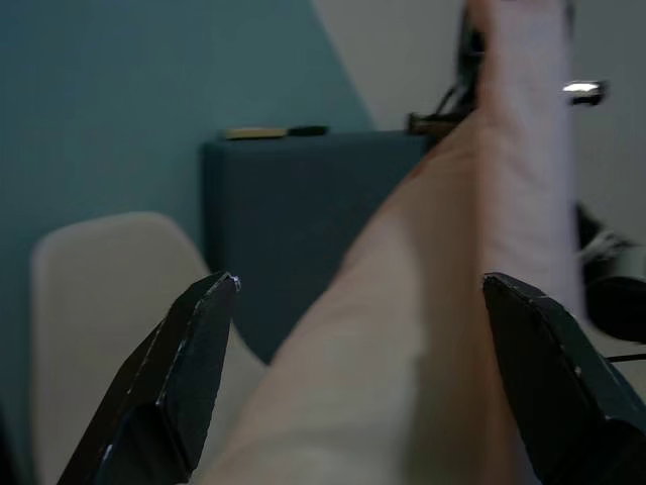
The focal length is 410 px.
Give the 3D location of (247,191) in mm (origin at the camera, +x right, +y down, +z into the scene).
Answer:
(-163, -104, 864)

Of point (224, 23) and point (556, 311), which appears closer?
point (556, 311)

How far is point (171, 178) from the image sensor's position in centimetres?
84.6

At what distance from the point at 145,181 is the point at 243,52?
0.340m

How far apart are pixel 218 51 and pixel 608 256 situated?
2.570ft

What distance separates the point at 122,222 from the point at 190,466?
804 mm

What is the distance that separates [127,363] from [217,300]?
0.023 metres

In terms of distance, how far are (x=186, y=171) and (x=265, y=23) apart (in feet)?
1.184

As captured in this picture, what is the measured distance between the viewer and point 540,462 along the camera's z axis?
0.078 meters

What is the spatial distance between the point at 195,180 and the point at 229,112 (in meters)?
0.164

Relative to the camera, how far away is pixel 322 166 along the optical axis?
96.8 cm

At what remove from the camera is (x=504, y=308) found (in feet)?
0.313

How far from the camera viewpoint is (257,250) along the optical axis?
0.908 meters

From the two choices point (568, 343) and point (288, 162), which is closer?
point (568, 343)

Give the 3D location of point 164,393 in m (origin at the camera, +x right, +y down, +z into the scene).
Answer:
(-0.026, 0.025, 0.067)

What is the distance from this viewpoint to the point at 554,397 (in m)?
0.076

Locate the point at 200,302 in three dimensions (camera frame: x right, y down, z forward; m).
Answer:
(-0.026, 0.013, 0.086)

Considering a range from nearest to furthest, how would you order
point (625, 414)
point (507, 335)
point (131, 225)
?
point (625, 414), point (507, 335), point (131, 225)

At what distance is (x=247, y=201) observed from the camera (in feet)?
2.853

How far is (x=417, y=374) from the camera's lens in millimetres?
108

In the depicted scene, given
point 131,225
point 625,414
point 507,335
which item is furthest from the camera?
point 131,225

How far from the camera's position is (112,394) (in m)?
0.069

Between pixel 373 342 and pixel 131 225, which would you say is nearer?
pixel 373 342
